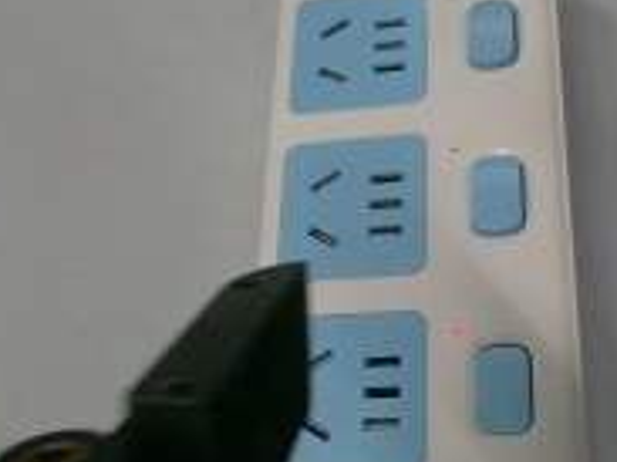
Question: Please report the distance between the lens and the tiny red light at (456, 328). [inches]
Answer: 5.8 inches

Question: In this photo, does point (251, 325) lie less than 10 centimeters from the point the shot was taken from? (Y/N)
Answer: Y

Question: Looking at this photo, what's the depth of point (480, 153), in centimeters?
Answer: 16.0 centimeters

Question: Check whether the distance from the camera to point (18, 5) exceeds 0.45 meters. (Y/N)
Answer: N

